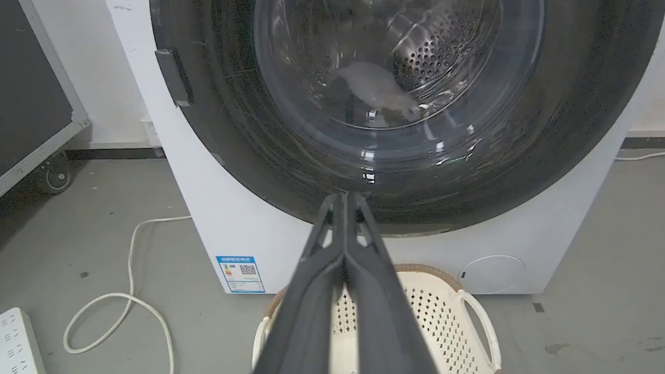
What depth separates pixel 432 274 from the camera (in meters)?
0.518

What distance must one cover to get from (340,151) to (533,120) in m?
0.238

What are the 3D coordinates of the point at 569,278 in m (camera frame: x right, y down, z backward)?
(0.492, 0.191, -0.654)

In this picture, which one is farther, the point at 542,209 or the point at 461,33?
the point at 542,209

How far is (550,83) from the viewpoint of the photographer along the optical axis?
0.330 m

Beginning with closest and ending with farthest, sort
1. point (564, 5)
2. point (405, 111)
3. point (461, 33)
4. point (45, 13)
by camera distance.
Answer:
point (564, 5)
point (461, 33)
point (405, 111)
point (45, 13)

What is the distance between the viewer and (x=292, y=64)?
40.1 cm

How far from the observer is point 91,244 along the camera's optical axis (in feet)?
2.826

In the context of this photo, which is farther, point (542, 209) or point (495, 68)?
point (542, 209)

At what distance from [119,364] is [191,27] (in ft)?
1.978

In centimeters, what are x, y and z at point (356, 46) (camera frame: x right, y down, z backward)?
(2.9, -17.0, -39.6)

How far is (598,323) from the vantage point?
57.3 cm

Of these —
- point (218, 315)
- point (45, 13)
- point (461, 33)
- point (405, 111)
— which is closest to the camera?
point (461, 33)

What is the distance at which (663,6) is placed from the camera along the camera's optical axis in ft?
0.848

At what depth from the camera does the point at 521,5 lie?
32.5 cm

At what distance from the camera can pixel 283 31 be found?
37.5 centimetres

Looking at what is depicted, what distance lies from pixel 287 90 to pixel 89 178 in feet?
3.386

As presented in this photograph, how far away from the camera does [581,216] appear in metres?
0.474

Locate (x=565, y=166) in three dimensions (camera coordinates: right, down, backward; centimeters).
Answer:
(27.1, -2.4, -36.7)

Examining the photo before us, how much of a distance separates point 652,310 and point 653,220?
288 mm

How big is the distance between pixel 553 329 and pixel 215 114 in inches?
26.26

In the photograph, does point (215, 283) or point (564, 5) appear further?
point (215, 283)

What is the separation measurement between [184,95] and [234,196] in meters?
0.175
